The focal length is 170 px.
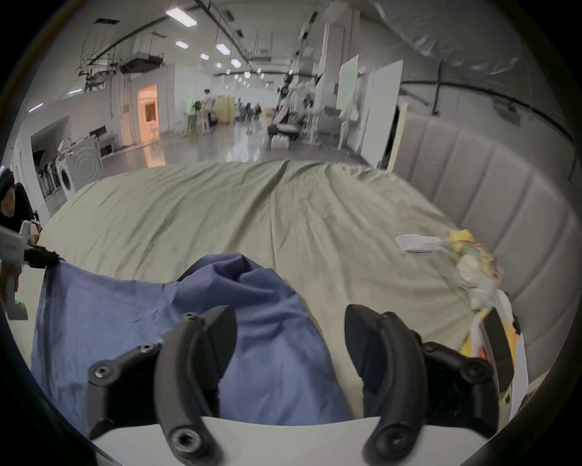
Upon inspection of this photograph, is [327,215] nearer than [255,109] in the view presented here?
Yes

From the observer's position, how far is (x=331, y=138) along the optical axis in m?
3.810

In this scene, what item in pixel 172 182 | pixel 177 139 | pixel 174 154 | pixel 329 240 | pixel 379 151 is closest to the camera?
pixel 329 240

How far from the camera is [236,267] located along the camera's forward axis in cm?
23.0

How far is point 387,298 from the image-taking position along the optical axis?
0.237 m

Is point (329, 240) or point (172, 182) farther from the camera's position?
point (172, 182)

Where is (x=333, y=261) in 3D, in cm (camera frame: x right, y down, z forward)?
(7.3, 4.9, 29.1)

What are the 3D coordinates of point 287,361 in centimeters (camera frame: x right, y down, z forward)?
(-0.4, 13.9, 15.4)

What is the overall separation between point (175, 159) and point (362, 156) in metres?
3.443

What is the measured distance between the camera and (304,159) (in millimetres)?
2490

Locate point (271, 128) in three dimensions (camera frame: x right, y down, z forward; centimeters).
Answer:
(-43.4, -225.1, 325.3)

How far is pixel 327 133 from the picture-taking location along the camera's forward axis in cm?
455.8

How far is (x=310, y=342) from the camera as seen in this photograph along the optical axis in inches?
6.89

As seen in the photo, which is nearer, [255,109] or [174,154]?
[174,154]

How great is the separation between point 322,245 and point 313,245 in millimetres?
18

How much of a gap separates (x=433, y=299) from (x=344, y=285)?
181 mm

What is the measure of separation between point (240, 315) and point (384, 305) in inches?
8.29

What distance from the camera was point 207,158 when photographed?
2.432 metres

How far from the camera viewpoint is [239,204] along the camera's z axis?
405mm

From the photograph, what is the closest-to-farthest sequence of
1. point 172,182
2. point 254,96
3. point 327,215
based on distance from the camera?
point 327,215, point 172,182, point 254,96

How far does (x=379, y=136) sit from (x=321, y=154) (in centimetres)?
107.1

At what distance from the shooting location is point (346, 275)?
26.9cm

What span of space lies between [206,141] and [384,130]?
3794mm
